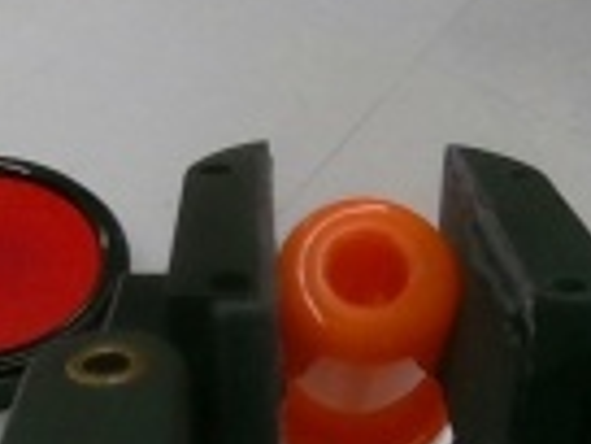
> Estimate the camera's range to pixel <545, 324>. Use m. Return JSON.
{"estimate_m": 0.077}
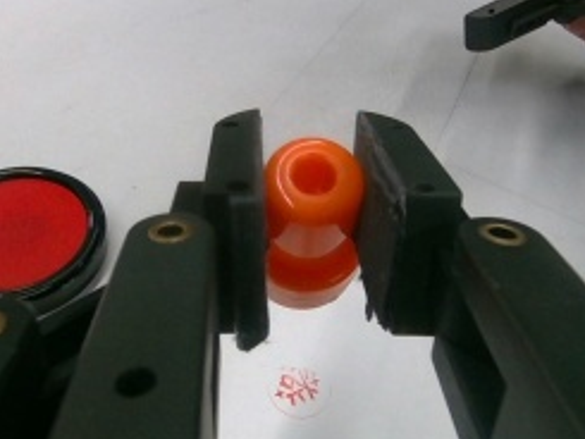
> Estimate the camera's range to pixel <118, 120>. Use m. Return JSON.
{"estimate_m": 0.264}
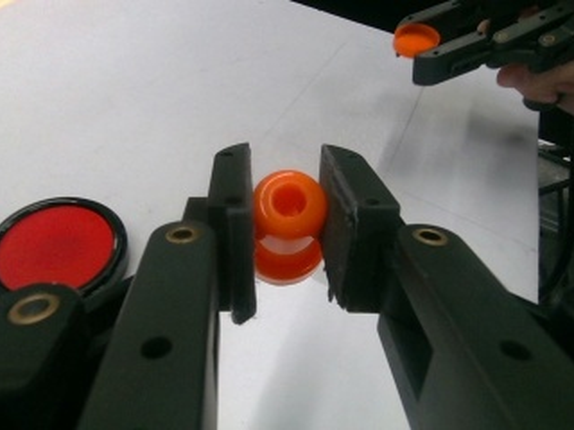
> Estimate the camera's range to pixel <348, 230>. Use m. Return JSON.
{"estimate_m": 0.085}
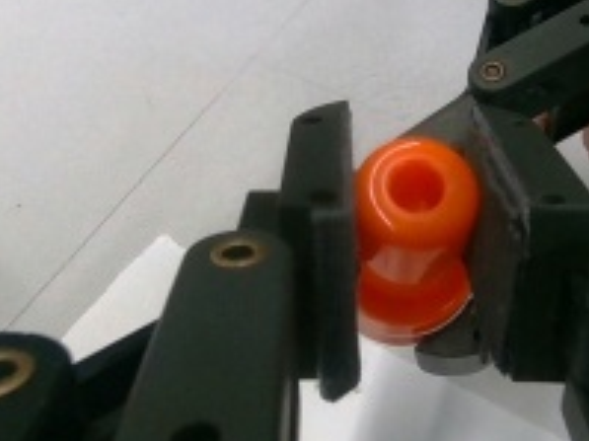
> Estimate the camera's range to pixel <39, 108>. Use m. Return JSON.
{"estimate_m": 0.241}
